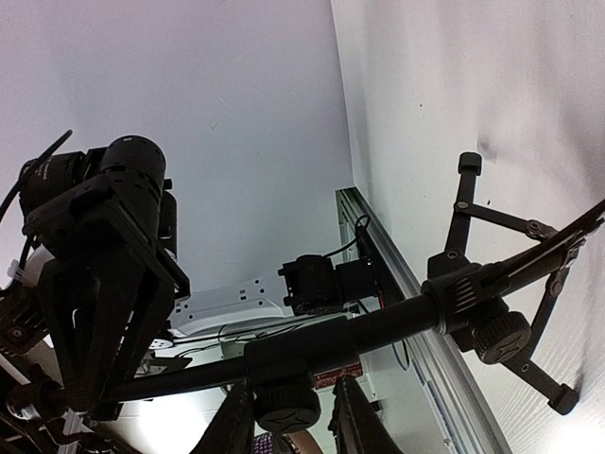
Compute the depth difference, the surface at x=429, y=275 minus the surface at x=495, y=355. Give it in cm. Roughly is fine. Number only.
4
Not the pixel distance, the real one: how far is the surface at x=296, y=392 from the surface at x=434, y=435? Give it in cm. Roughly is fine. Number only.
39
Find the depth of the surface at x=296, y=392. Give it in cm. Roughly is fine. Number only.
10
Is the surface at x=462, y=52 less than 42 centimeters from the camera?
Yep
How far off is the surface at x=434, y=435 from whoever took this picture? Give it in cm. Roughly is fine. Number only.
35
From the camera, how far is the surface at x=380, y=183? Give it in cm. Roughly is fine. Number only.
46
